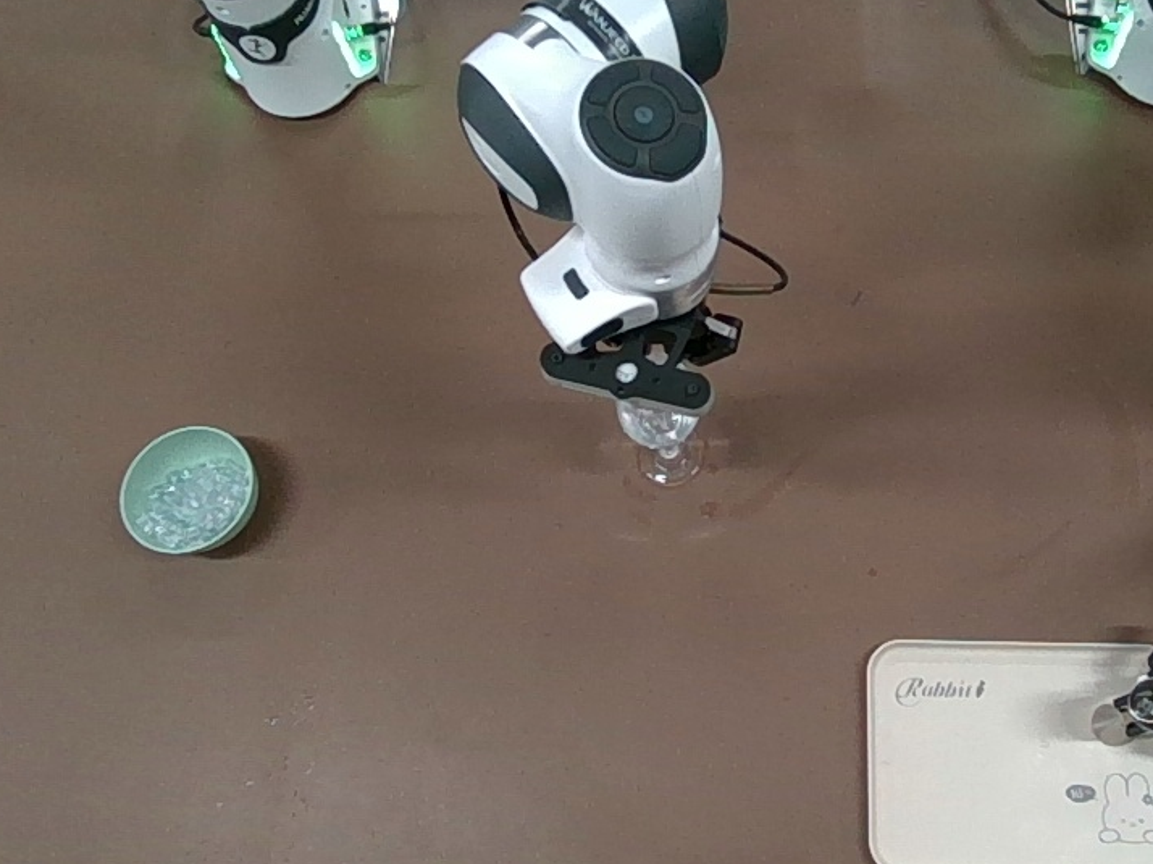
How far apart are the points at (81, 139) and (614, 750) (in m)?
0.982
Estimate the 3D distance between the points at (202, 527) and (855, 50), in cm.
92.0
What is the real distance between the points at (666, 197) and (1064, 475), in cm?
69.0
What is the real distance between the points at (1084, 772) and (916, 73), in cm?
82.4
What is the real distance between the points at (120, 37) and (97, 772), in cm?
90.2
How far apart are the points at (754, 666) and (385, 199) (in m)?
0.695
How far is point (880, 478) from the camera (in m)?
1.120
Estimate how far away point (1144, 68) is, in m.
1.244
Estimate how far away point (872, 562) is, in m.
1.088
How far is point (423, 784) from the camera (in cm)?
102.1
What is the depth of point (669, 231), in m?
0.599
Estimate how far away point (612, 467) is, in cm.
113.3
